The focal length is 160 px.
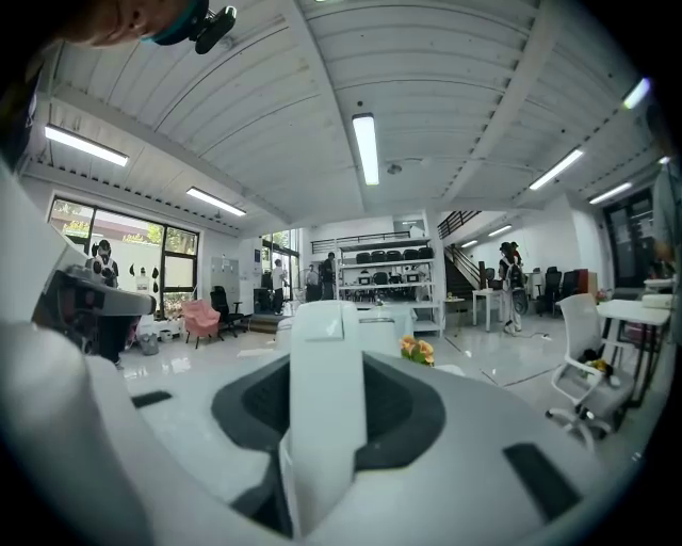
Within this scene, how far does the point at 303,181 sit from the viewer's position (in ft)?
8.50

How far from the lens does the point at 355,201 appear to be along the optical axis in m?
3.35

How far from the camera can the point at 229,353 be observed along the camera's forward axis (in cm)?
233.0

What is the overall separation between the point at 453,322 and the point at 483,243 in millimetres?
2836

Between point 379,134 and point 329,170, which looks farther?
point 329,170

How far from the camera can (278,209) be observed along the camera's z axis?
139.07 inches

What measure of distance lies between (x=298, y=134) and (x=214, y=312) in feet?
11.98

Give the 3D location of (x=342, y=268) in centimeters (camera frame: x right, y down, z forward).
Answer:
(16.8, -8.4, 323.1)

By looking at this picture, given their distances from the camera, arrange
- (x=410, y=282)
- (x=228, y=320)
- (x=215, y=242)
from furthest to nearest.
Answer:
(x=215, y=242) → (x=228, y=320) → (x=410, y=282)

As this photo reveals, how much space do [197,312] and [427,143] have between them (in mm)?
5107

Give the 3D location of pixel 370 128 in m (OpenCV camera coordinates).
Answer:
(0.343, -1.367, 1.208)

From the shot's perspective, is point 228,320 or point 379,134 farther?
point 228,320

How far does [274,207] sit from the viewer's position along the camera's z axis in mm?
3380

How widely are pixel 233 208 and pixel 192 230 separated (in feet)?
7.00

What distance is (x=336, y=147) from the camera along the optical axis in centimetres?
184.4

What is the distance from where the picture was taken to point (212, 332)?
2.77 metres

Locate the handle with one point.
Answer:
[323,383]

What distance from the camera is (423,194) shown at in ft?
9.94
